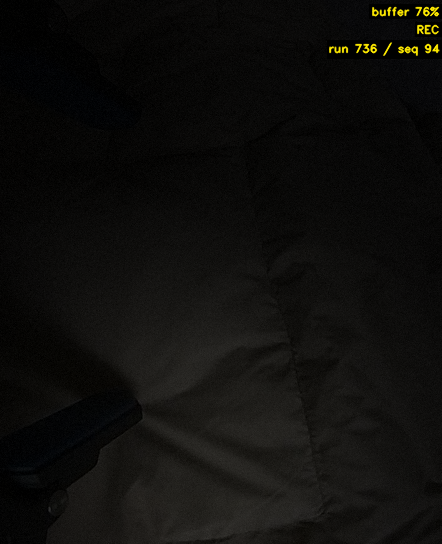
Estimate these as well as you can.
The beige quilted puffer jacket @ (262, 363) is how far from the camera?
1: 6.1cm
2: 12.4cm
2
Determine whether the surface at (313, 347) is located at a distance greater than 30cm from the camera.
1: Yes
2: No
2
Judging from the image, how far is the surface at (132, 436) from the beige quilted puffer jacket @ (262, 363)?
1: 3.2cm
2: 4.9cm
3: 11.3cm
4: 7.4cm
2
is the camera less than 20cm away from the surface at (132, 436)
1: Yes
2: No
1
